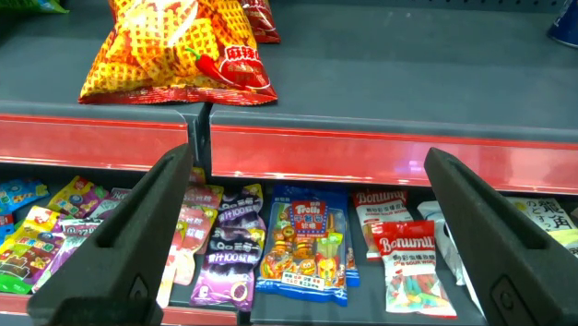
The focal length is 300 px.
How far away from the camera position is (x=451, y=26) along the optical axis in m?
0.347

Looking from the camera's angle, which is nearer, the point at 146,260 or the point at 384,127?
the point at 146,260

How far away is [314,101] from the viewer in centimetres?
22.5

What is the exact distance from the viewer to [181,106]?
8.56 inches

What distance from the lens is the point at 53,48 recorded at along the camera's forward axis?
0.279 metres

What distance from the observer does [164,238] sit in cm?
9.2

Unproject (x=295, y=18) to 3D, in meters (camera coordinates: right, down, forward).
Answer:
(0.007, -0.163, 0.349)

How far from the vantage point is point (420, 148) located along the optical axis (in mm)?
201

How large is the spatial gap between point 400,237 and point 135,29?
0.484m

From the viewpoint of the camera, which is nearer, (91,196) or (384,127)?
(384,127)

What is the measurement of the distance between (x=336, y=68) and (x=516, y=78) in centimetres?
15.6

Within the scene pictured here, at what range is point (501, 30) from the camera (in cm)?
34.1

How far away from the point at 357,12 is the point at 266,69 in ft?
0.594

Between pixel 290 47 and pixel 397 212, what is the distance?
0.386 m

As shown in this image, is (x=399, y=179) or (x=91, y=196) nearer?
(x=399, y=179)

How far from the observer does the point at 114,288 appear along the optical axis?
6.4 centimetres

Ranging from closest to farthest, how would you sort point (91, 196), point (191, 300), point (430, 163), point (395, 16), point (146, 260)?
point (146, 260), point (430, 163), point (395, 16), point (191, 300), point (91, 196)

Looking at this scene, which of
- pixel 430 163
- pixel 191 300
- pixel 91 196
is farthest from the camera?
pixel 91 196

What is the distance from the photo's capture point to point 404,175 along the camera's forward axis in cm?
20.6

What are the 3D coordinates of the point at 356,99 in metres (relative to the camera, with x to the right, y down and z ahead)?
(0.050, -0.047, 0.229)

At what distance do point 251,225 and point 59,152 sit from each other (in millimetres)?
358

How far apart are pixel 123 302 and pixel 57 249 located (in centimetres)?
59.9

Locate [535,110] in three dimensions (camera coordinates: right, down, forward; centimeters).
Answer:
(18.2, -3.9, 22.5)
